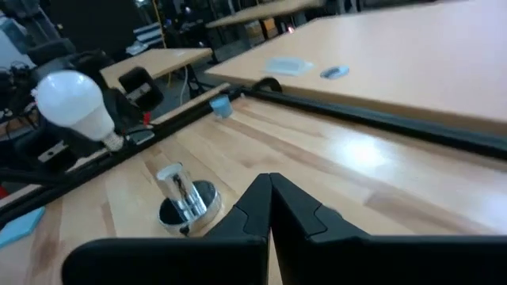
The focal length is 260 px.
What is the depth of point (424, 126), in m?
0.381
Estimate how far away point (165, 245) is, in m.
0.035
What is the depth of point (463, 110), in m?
0.392
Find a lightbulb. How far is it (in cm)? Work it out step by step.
Location: (71, 106)
Edges: (73, 129), (94, 82)
Size in pixels = √((94 - 73)² + (129 - 82)²) = 51 px
Physical size ≈ 5.5 cm
Distance from the camera = focal length × physical size / size in pixels = 260 × 5.5 / 51 = 28.0 cm
